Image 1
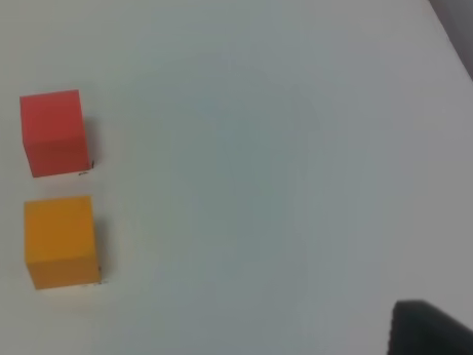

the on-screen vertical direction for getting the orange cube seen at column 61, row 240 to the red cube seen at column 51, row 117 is up
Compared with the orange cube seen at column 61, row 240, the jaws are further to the right in the image.
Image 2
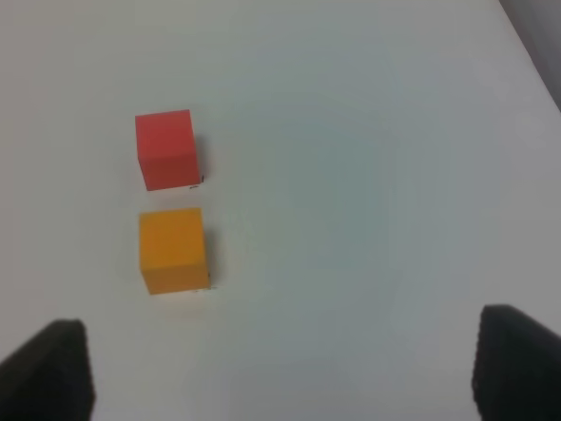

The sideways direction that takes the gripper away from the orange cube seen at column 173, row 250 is right.
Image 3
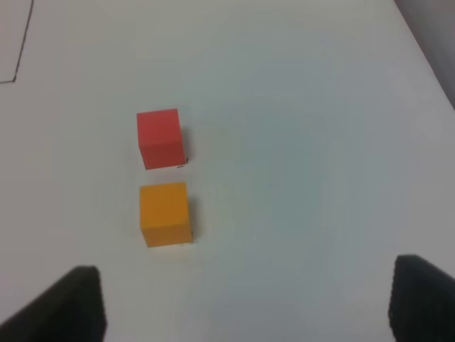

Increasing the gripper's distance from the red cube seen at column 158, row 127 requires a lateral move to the right.
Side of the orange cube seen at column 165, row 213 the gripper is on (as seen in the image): right
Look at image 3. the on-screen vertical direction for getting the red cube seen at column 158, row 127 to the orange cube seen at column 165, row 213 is down
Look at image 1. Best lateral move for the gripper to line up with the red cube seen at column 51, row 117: left.
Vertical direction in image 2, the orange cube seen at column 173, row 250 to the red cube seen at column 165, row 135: up.
